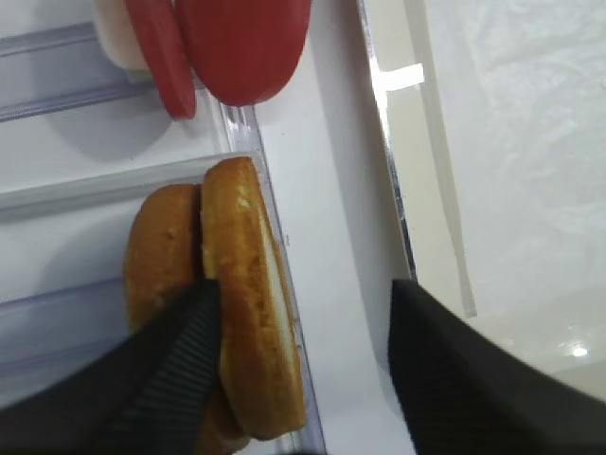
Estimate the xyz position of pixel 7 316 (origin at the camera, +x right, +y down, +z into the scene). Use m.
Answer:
(-0.140, 0.052, 0.220)

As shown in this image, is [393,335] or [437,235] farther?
[437,235]

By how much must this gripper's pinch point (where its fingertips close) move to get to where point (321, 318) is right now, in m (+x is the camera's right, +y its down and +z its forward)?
(0.008, 0.029, 0.113)

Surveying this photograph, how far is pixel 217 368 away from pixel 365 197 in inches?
5.29

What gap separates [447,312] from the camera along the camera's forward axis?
0.322 feet

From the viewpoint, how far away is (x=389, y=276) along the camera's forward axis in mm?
236

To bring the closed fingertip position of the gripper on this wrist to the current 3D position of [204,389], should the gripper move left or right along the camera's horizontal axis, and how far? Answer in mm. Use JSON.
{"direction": "left", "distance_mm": 23}

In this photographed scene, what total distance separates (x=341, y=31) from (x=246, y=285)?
148 mm

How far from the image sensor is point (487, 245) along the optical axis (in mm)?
236

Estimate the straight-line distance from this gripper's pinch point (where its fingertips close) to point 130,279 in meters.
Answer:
0.050

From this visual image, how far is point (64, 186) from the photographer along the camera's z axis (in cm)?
21.9

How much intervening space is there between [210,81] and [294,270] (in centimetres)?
9.9

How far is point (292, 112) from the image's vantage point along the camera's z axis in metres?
0.226

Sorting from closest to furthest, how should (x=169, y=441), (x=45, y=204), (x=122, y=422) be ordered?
1. (x=122, y=422)
2. (x=169, y=441)
3. (x=45, y=204)

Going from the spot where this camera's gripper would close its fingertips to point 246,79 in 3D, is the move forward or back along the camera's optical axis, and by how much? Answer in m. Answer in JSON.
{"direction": "forward", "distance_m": 0.057}

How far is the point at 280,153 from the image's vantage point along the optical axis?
227 millimetres

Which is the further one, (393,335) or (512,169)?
(512,169)

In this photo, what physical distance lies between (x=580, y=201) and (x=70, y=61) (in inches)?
10.17

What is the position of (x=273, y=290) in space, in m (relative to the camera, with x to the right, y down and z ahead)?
(-0.009, 0.025, 0.136)

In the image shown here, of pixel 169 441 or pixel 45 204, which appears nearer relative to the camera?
pixel 169 441

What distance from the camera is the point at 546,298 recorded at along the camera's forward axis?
24.1 centimetres

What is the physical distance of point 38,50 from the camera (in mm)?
214

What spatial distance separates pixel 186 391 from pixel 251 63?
0.396ft

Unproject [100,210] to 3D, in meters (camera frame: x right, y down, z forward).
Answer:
(-0.096, 0.002, 0.221)

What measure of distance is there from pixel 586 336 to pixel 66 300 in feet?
0.862

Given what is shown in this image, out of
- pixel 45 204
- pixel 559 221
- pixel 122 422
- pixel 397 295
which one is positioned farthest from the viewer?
pixel 559 221

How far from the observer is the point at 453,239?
235 millimetres
